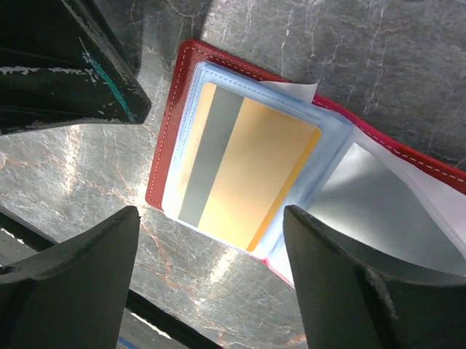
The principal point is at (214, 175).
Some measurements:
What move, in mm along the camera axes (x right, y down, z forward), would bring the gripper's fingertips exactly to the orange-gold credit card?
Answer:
(18, -31, -6)
